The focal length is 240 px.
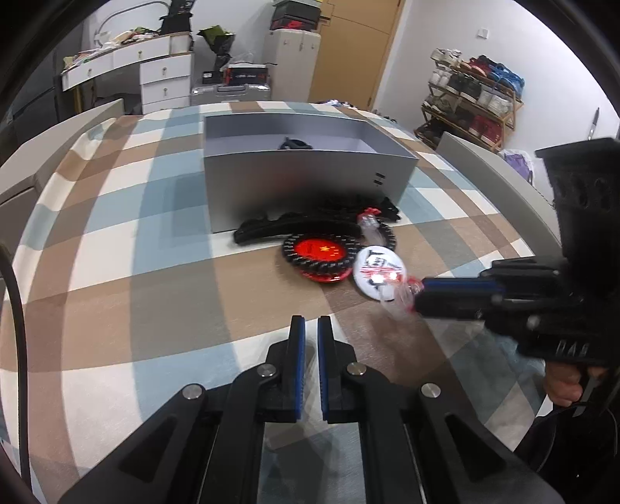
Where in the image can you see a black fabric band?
(267, 228)

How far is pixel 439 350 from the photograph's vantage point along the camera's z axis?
14.4cm

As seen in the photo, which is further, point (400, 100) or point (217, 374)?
point (400, 100)

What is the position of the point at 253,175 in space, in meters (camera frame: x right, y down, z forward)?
(-0.038, -0.059, 0.147)

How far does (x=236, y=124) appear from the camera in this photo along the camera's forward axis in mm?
193

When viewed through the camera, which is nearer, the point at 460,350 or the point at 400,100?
the point at 460,350

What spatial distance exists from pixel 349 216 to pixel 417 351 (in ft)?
0.357

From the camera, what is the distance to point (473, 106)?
998 mm

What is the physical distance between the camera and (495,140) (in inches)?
37.86

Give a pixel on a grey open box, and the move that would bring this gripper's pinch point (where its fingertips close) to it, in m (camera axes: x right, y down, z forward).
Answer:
(305, 171), offset (-0.003, -0.102, 0.031)

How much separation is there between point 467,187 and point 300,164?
0.369 m

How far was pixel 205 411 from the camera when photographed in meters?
0.061

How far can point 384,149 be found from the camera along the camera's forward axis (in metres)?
0.227

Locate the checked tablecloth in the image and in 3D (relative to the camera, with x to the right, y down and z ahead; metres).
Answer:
(154, 271), at (-0.109, 0.005, 0.141)

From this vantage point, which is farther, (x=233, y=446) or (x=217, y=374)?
(x=217, y=374)

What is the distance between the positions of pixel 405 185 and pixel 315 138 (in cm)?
11.1

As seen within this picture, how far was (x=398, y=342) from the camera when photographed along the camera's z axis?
0.143 metres

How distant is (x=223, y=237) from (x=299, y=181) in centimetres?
7.1

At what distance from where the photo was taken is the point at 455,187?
336 mm

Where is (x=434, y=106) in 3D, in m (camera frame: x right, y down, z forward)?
(0.854, -1.093, 1.204)

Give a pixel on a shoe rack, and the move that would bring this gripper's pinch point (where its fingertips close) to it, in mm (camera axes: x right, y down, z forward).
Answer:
[472, 100], offset (992, -1038, 808)
